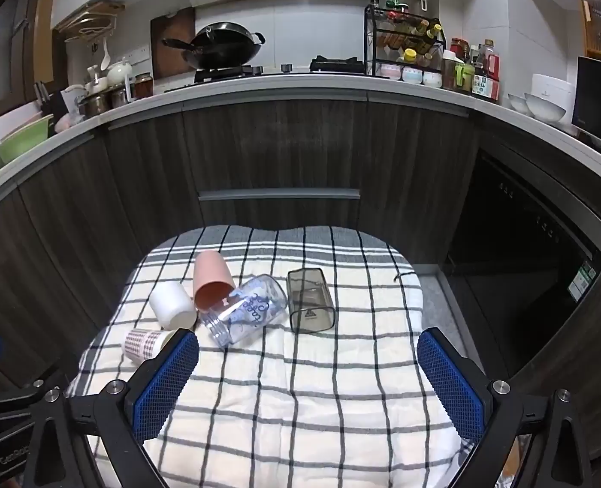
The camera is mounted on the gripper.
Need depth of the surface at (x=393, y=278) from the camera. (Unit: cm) around 47.6 cm
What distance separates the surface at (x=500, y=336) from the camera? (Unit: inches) around 23.0 in
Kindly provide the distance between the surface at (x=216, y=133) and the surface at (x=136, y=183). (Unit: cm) around 41.1 cm
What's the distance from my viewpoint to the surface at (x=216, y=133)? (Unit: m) around 0.785 m
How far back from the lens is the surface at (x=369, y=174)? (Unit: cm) around 85.6 cm
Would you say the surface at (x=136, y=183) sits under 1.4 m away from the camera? yes
